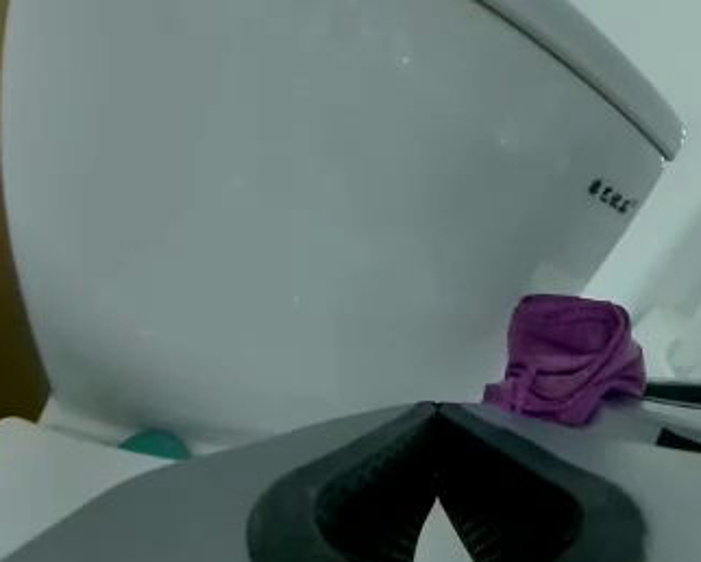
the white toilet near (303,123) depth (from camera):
11.7 centimeters.
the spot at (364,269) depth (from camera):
16.0 centimeters.
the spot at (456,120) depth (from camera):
11.8 centimeters.
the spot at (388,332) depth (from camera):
18.7 centimeters.
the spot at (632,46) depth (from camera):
24.7 centimeters.
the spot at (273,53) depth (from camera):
10.2 centimeters.
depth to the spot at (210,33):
9.6 centimeters.
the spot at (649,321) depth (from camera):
52.0 centimeters.
